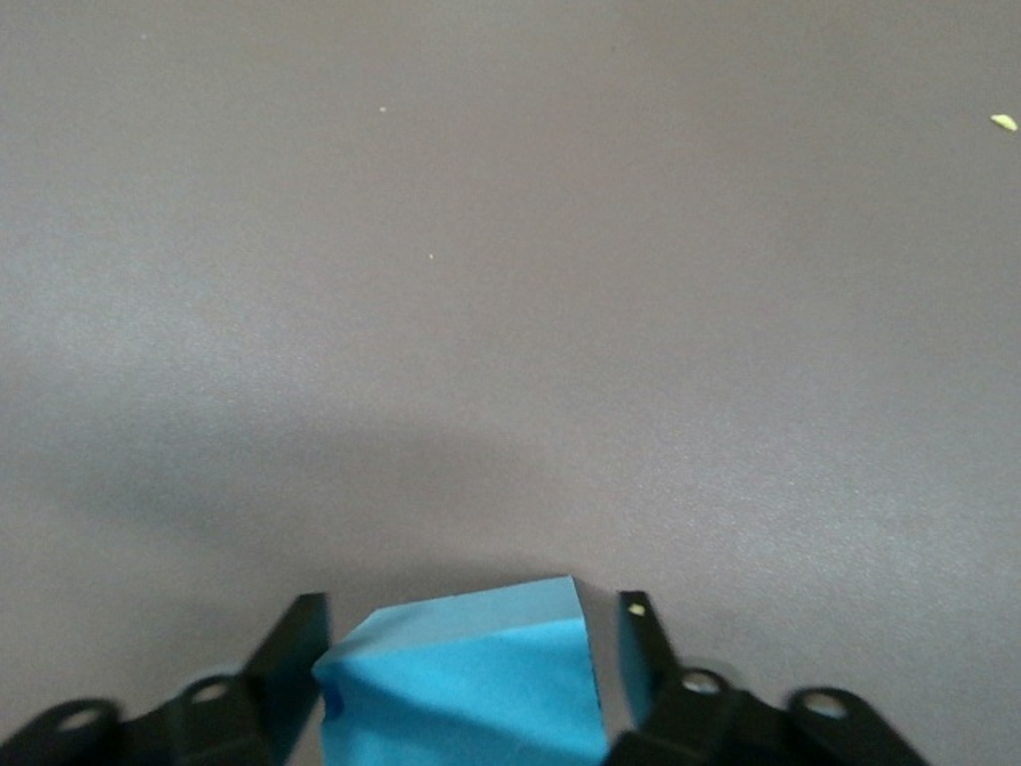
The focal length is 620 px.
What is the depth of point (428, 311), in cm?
20.3
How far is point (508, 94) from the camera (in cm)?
21.4
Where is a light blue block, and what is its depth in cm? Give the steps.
Location: (473, 679)
Endpoints: (327, 713), (591, 669)
Apparent size = sqrt((591 - 327)**2 + (713 - 669)**2) = 268 px
Physical size ~ 5.8 cm
Depth = focal length * physical size / apparent size = 620 * 5.8 / 268 = 13.4 cm
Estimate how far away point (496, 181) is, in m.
0.209
